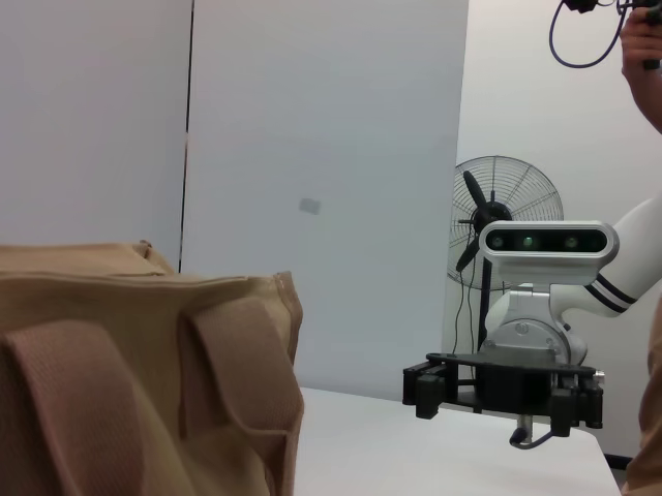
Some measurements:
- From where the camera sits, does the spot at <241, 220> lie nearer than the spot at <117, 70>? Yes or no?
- No
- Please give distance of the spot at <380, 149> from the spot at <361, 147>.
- 2.7 centimeters
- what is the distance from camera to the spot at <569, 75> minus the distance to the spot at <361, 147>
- 186.6 centimeters
